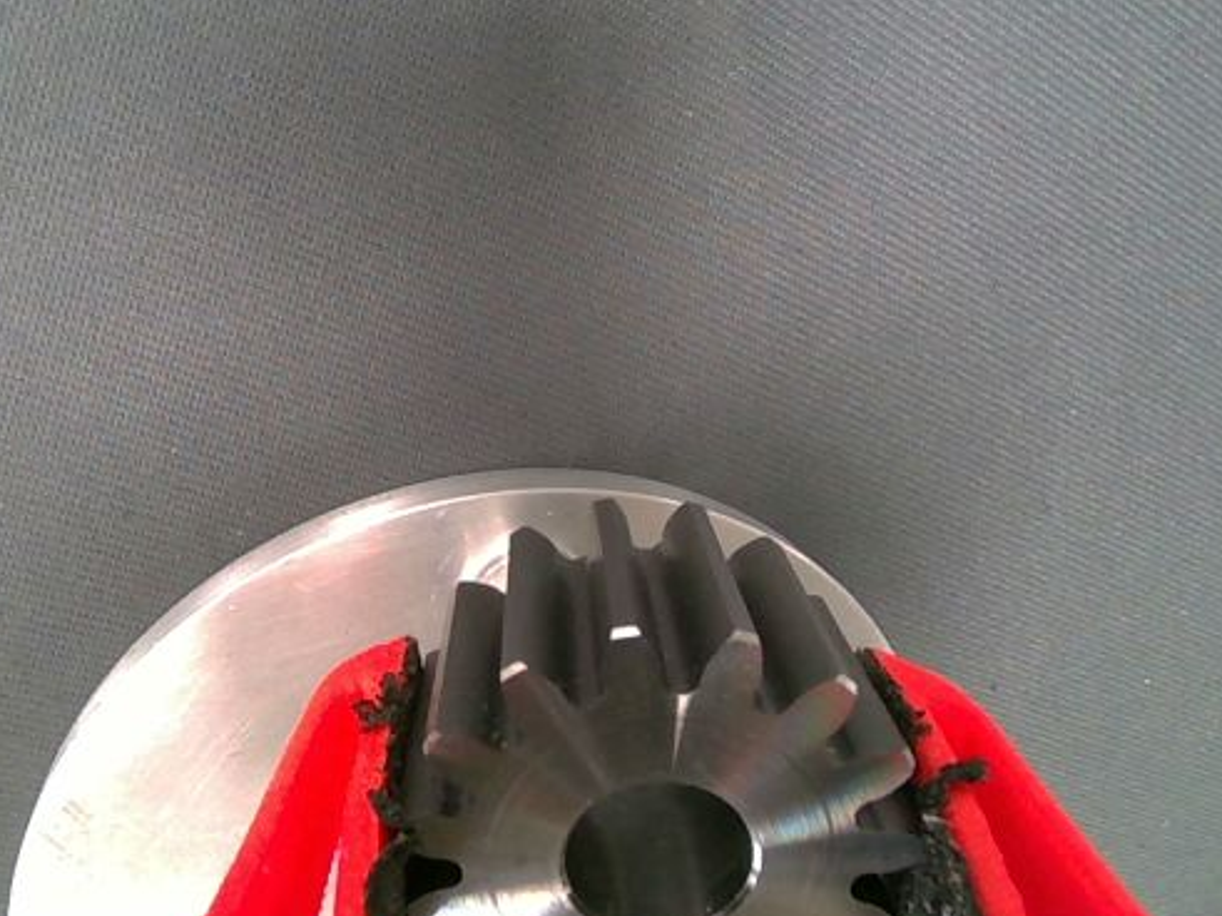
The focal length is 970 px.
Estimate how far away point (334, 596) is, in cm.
11.5
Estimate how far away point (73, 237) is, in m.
0.103
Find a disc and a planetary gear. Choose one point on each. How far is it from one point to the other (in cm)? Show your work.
Disc: pixel (217, 710), depth ≈ 11.7 cm
Planetary gear: pixel (658, 800), depth ≈ 7.7 cm
Gap across the image ≈ 4.9 cm
Depth gap = 11.7 − 7.7 = 4.0 cm
Straight-line distance = √(gap across the image² + depth gap²) = √(4.9² + 4.0²) = 6.3 cm
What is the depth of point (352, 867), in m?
0.069
